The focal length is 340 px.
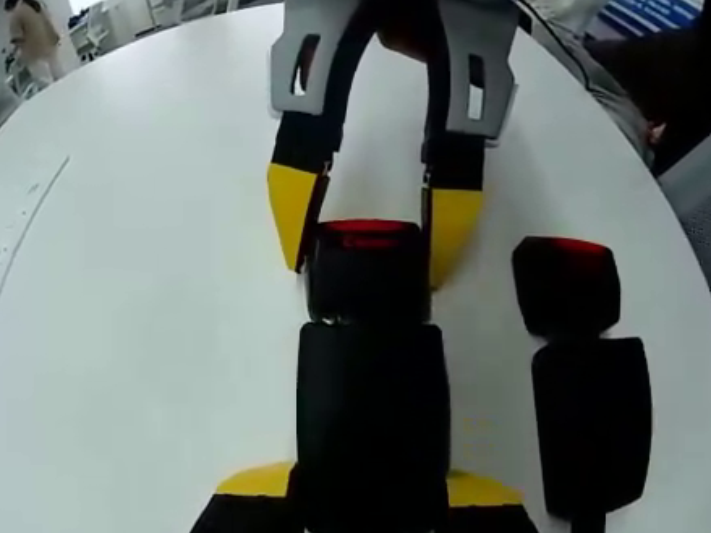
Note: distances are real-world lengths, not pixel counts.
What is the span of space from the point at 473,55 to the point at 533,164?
0.129 m

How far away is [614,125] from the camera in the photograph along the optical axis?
264mm

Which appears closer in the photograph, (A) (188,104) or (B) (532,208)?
(B) (532,208)

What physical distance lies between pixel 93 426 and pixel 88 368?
0.032 metres

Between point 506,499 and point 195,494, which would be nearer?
point 506,499

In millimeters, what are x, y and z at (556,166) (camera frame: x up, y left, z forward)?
(78, -146, 215)

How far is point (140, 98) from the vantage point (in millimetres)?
289

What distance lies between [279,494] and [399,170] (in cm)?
18.2

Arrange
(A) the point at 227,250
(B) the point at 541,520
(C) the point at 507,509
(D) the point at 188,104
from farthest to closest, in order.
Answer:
(D) the point at 188,104, (A) the point at 227,250, (B) the point at 541,520, (C) the point at 507,509

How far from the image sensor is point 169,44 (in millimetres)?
391

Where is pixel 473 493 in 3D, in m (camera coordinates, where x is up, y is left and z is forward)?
(-0.063, -0.033, 0.077)

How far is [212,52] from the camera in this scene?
33.7 centimetres

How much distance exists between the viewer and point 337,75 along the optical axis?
5.03 inches

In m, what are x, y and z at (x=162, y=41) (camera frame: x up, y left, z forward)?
(0.381, 0.314, 0.409)

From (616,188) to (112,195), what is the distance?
38.2cm

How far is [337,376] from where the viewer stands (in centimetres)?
10.8

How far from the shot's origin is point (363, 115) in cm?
23.7

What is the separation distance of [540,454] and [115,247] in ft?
0.837

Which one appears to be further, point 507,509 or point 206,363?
point 206,363

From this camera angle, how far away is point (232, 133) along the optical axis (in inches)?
9.09

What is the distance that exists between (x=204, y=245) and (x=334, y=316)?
0.298ft

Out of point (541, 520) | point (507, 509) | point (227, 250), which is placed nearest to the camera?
point (507, 509)

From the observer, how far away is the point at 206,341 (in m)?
0.147
